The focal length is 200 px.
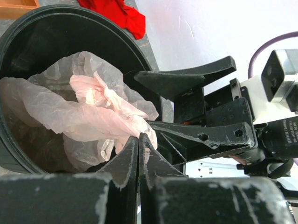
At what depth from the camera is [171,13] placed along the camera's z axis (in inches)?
30.96

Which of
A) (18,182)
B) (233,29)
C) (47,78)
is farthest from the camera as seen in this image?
(233,29)

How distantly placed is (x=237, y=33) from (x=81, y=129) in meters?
0.669

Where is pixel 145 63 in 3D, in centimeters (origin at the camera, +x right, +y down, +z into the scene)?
(-0.7, -8.0, 33.4)

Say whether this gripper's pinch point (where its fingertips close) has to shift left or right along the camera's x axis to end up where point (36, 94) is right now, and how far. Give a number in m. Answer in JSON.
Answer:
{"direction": "left", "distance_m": 0.115}

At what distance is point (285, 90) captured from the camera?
0.193 meters

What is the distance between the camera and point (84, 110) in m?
0.178

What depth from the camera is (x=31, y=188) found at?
0.031m

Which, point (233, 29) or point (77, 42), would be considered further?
point (233, 29)

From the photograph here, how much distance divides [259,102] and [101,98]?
16.7 centimetres

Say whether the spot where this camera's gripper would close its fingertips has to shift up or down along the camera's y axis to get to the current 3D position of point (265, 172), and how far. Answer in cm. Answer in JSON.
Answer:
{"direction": "down", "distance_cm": 7.1}

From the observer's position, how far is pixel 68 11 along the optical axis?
9.69 inches

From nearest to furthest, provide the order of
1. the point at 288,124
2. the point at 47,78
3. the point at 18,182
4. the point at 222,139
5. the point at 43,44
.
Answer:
the point at 18,182, the point at 222,139, the point at 288,124, the point at 43,44, the point at 47,78

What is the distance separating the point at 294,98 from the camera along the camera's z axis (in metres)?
0.191

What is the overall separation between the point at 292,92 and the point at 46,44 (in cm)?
30.0

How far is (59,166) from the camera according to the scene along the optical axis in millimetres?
381

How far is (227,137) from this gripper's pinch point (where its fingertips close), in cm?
9.4

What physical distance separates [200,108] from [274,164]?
0.146m

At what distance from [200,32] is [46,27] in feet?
2.032

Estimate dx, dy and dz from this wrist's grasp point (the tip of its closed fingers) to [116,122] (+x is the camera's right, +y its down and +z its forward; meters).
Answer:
(-0.019, -0.010, 0.017)

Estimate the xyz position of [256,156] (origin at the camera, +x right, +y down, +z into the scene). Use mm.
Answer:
(135, 57, 257)

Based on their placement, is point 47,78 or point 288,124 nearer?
point 288,124

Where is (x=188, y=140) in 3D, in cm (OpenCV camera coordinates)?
(4.2, 3.1, 22.0)

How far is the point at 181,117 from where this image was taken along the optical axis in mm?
275

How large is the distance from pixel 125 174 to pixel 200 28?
0.767 meters

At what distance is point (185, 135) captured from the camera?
206mm
